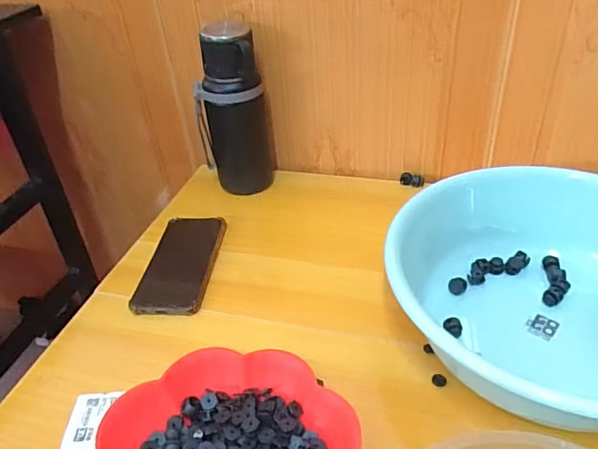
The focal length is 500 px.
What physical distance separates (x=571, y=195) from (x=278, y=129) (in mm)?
413

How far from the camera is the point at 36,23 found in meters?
0.755

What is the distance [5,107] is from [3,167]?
491 millimetres

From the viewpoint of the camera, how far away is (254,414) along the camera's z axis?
0.404 m

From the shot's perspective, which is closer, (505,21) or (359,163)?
(505,21)

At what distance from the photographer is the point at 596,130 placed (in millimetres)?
617

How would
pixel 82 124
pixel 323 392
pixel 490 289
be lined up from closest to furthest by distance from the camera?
pixel 323 392 < pixel 490 289 < pixel 82 124

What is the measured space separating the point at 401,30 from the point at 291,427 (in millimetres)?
474

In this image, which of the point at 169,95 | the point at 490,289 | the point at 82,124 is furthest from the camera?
the point at 82,124

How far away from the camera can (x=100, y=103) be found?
0.834 meters

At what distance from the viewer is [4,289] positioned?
4.601 feet

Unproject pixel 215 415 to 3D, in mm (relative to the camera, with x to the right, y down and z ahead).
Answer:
(-69, 158, 412)

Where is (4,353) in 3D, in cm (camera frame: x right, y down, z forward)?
(-46.5, 20.4, 78.7)

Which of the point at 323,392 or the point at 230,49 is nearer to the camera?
the point at 323,392

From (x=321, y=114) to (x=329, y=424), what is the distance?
451mm

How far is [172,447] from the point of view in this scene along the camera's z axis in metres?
0.403

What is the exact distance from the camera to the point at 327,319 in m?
0.522

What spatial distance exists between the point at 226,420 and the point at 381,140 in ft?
1.483

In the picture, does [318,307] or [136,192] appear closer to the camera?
[318,307]

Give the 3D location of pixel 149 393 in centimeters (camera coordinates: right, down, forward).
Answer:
(-12.5, 14.2, 41.6)

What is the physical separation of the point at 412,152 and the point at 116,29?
0.471 meters

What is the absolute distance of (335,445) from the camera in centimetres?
38.0

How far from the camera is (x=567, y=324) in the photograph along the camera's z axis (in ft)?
1.596
